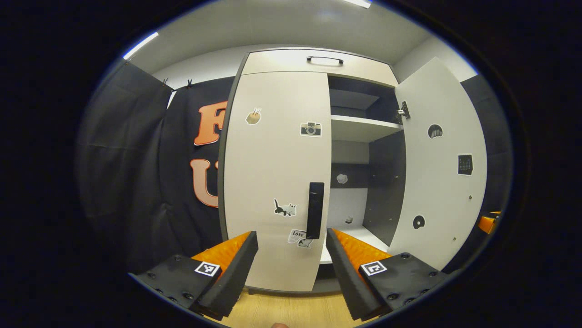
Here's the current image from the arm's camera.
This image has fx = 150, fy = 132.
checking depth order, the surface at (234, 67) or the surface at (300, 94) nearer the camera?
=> The surface at (300, 94), it seems.
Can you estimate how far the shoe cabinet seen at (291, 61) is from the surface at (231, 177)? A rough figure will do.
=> Straight line: 44 cm.
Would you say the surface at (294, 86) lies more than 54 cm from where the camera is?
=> no
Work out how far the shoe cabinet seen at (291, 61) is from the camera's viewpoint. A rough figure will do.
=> Somewhere near 35 cm.
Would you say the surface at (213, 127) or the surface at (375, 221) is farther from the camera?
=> The surface at (213, 127) is further.
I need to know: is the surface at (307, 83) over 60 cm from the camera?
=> no
